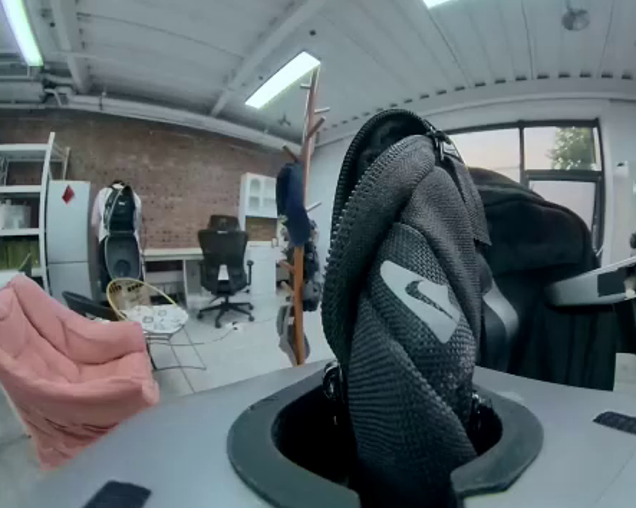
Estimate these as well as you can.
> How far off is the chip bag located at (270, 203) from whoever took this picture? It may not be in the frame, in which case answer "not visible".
not visible
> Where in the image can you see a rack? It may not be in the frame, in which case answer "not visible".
(297, 293)
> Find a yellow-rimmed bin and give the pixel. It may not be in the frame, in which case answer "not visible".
not visible
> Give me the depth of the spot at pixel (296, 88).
2.43 m or so.
